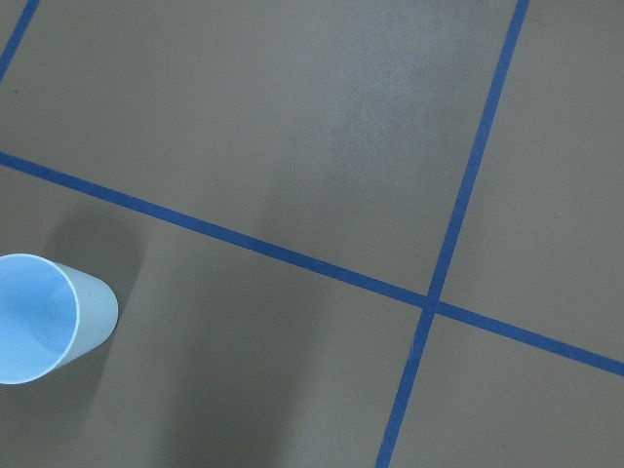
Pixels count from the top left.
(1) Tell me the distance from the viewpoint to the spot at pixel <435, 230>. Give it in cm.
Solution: approximately 36.5 centimeters
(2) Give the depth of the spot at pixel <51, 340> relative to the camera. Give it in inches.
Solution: approximately 13.2 inches
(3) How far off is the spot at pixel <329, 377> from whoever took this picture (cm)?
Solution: approximately 34.7 centimeters
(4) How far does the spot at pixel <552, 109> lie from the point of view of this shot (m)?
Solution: approximately 0.380 meters
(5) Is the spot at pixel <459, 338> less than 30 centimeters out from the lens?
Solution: nope
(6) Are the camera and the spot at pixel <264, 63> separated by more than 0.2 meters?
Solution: yep
